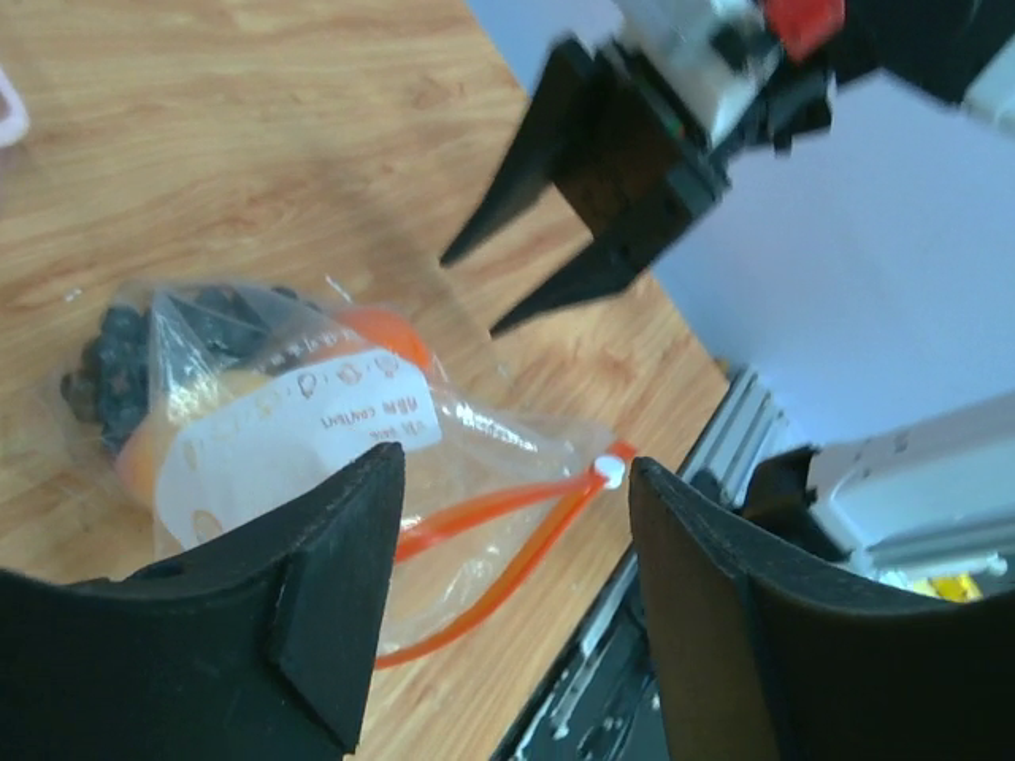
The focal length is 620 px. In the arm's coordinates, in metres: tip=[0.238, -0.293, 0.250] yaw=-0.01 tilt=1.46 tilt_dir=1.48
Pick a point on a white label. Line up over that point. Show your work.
White label: at (262, 451)
Going straight down, the gripper lands at: (234, 615)
Gap right in the image ≈ -0.035 m, after correcting for the viewing angle (in raw pixels, the point is right of the landing spot)
Gap up in the image ≈ 0.033 m
Image right, in the arm's axes = (cos(yaw), sin(yaw)) = (cos(-0.01), sin(-0.01)) = (1.000, -0.010)
Image up, in the arm's axes = (-sin(yaw), cos(yaw)) = (0.010, 1.000)
Move = gap right × image right + gap up × image up = -0.035 × (1.000, -0.010) + 0.033 × (0.010, 1.000) = (-0.035, 0.033) m
New position = tip + move = (0.238, -0.293) + (-0.035, 0.033) = (0.203, -0.260) m
Distance to move = √((-0.035)² + 0.033²) = 0.048 m
Lined up already (within 0.02 m)? 0.048 ≥ 0.02, so no
